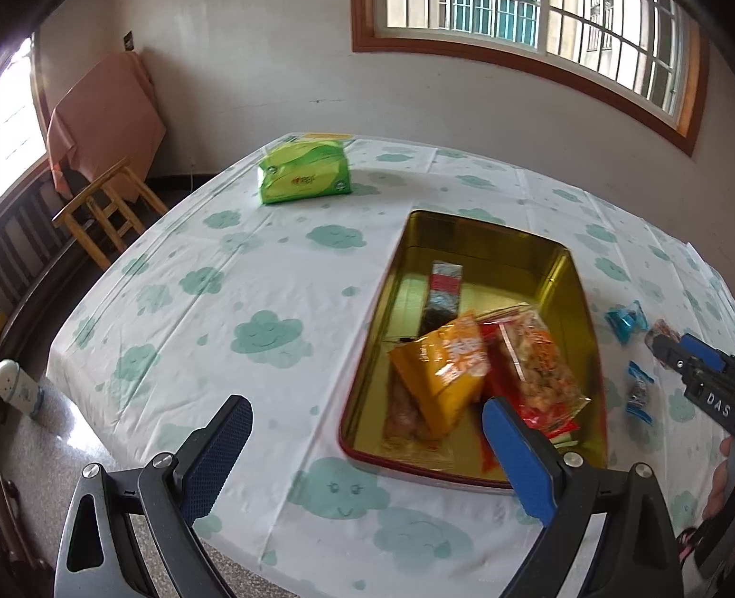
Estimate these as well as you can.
From the lens, pixel [384, 536] is about 14.1 cm away.
Weighing pixel [568, 171] against pixel [293, 201] for camera distance, the nearer is pixel [293, 201].
The 3D distance between pixel [274, 73] and pixel [448, 134] comes to 90.2 cm.
